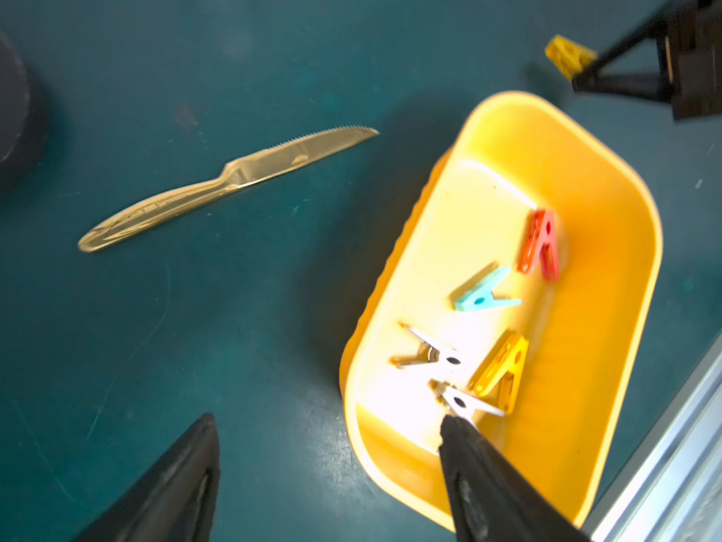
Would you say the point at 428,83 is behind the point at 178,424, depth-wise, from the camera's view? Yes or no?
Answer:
yes
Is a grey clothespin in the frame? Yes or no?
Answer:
yes
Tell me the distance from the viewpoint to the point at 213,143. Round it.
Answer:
0.20 meters
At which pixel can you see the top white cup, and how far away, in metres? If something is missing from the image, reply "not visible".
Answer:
not visible
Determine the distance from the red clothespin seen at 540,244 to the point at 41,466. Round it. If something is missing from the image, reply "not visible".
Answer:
0.37 meters
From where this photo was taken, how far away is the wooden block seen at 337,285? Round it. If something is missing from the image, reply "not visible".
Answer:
not visible
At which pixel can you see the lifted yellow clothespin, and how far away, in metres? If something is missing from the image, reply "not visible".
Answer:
566,57, 0.28 meters
